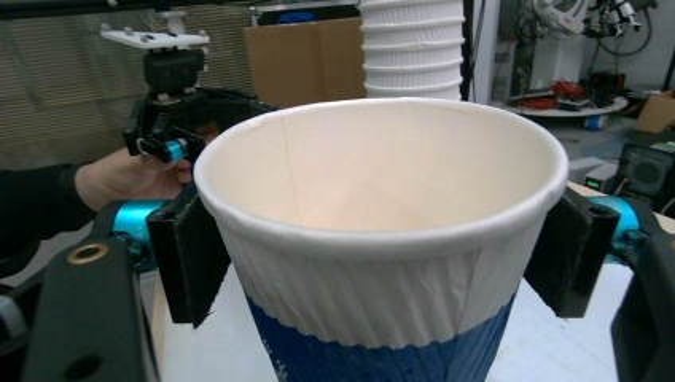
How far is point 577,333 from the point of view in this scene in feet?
0.887

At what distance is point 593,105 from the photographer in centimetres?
251.9

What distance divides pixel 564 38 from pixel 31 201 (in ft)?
10.318

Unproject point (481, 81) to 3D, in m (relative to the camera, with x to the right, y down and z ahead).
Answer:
(0.922, -0.698, 2.194)

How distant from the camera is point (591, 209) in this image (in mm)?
73

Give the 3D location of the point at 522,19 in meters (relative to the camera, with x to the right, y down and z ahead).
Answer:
(1.442, -1.331, 2.657)

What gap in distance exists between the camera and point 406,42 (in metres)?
0.245

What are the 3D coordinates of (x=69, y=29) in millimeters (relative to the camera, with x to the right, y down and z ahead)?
(-1274, -772, 1632)

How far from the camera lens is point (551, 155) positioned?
2.71 inches

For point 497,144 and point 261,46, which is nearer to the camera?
point 497,144

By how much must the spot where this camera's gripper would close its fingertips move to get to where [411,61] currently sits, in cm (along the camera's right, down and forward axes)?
(4.5, -10.3, 13.7)

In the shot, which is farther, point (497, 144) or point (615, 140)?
point (615, 140)

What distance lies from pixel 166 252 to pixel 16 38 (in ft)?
7.191

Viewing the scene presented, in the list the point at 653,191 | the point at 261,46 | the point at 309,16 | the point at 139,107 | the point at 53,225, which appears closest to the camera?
the point at 139,107

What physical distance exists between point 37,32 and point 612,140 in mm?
3321

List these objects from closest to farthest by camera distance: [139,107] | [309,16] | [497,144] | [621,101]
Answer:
[497,144], [139,107], [309,16], [621,101]

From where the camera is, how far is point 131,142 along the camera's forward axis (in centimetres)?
26.6

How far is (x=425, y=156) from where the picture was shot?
0.099 metres

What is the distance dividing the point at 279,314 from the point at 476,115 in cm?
6.8

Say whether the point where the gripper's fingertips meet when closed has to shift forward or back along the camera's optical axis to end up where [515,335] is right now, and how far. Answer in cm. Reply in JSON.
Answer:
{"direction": "forward", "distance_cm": 16.3}

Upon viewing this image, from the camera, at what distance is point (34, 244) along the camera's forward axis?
0.372 meters

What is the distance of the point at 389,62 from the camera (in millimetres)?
254

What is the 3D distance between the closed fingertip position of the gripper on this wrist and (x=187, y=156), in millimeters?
200

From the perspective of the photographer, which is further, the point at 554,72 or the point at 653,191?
the point at 554,72

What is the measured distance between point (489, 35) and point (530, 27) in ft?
2.989

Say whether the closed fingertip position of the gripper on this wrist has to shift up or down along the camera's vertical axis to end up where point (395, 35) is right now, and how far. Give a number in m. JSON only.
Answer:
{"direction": "up", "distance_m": 0.119}

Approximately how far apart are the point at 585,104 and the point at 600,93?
0.725 feet
